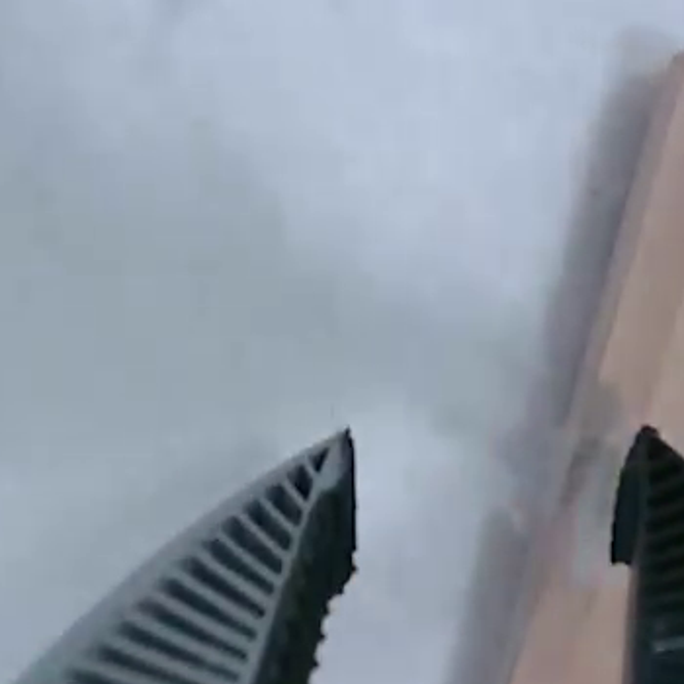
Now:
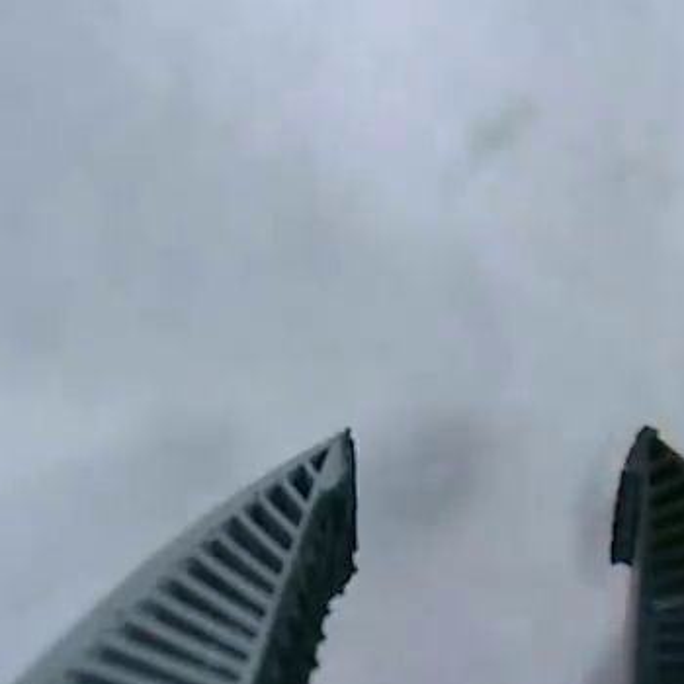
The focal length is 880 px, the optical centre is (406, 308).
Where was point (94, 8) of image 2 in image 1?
out of view
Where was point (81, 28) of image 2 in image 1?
out of view
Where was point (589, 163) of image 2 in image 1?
out of view
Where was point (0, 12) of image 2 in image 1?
out of view
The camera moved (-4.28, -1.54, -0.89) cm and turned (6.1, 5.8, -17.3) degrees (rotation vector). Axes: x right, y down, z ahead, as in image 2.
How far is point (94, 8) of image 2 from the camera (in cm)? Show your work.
Same point in image 1: out of view, so can't triangulate
Estimated depth ≈ 12.9 cm
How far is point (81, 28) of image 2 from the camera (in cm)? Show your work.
Same point in image 1: out of view, so can't triangulate
Estimated depth ≈ 12.9 cm
